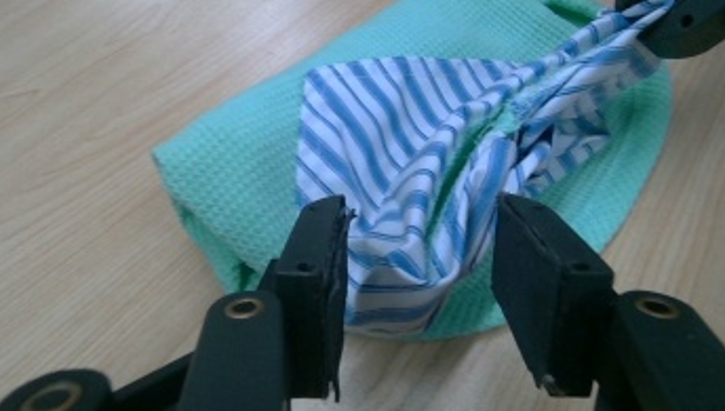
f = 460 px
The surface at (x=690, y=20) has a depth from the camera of 0.121 metres.
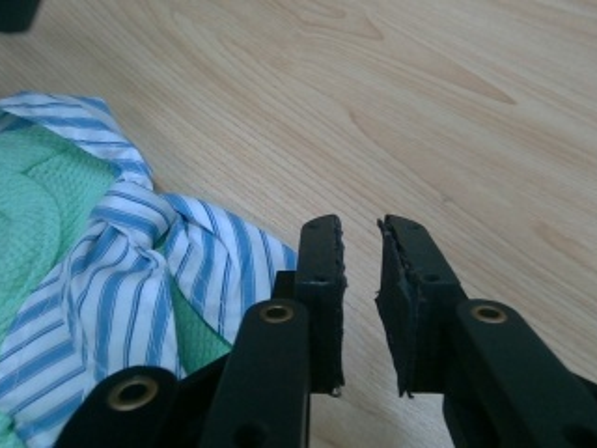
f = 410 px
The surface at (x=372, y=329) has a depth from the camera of 0.136 metres.
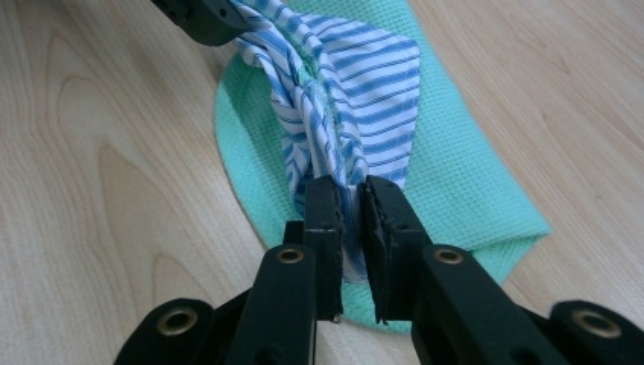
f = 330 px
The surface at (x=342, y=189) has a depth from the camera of 0.093 metres.
